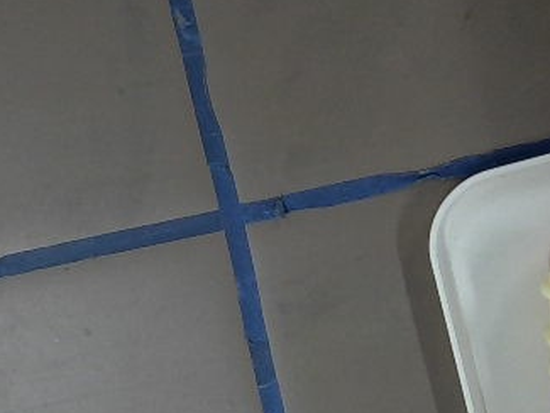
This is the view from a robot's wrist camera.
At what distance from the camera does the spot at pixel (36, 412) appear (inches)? 15.1 in
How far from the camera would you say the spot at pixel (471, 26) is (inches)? 14.2 in
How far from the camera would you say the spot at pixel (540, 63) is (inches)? 14.2 in
